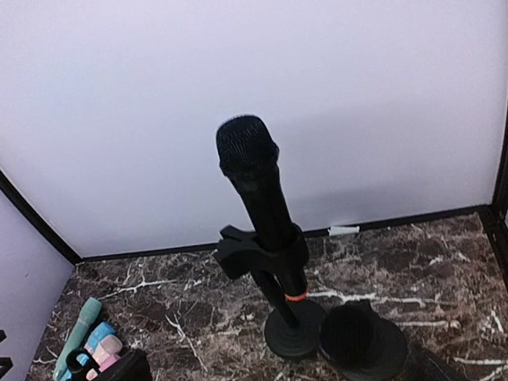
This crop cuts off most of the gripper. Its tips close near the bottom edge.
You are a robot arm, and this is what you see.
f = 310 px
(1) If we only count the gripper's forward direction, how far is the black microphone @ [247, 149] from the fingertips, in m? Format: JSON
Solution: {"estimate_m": 0.164}
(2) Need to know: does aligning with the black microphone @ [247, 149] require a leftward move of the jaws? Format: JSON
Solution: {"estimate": true}
